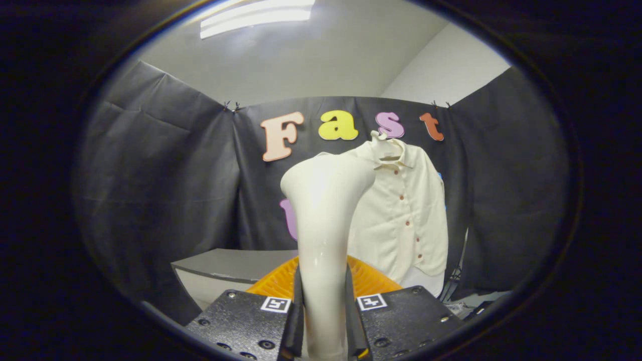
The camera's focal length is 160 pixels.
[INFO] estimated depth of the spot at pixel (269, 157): 34 inches
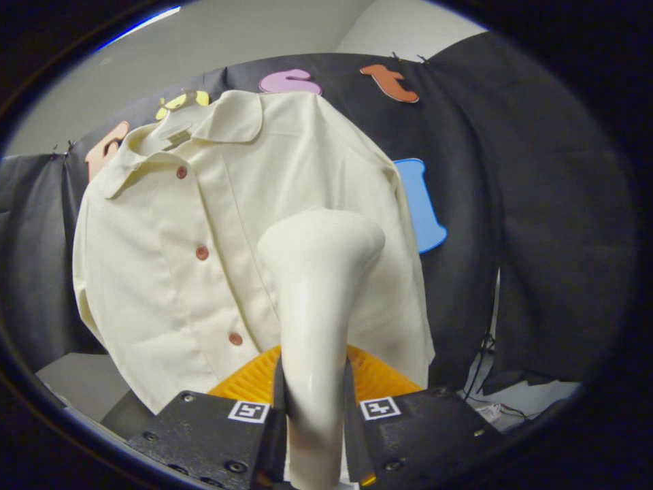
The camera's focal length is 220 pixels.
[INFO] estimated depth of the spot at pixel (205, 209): 7 inches
